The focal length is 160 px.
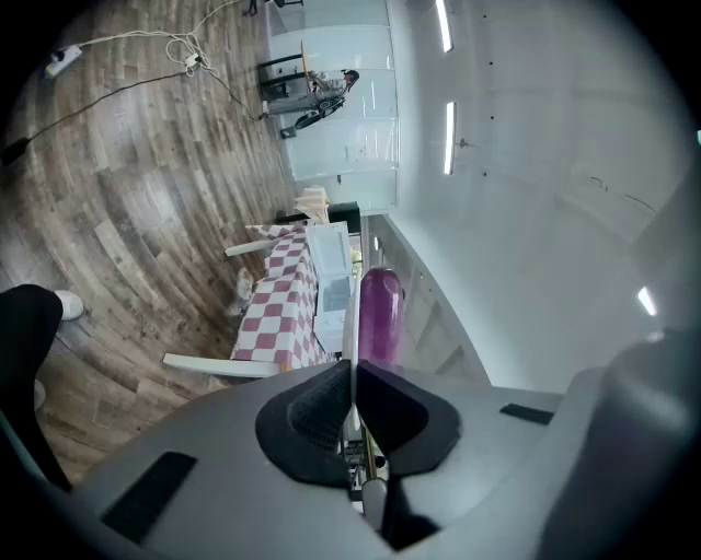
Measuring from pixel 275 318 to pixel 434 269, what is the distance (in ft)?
7.63

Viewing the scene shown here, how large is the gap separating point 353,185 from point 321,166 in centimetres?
83.2

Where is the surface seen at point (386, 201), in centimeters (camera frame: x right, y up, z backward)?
(87.9, 191.8, -384.0)

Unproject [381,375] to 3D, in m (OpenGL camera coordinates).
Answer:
(0.017, -0.052, -0.080)

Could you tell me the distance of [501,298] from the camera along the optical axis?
1.77 meters

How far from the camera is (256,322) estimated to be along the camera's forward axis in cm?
60.0

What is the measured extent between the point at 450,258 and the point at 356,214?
1.68 metres

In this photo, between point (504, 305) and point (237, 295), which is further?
point (504, 305)

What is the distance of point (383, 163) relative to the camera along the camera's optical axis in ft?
10.67

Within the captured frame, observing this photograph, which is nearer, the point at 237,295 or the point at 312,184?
the point at 237,295

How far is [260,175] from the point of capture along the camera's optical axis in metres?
1.77

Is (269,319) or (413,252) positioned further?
(413,252)

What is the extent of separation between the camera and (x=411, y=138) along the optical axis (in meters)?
2.86

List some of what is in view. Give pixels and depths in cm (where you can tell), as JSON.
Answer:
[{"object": "plate", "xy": [351, 317]}, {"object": "eggplant", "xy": [380, 317], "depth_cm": 14.3}]

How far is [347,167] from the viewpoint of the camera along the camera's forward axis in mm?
3281

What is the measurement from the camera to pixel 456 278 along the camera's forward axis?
2.13m

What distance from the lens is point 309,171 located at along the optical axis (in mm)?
3238

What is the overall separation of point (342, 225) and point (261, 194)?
160.1 cm
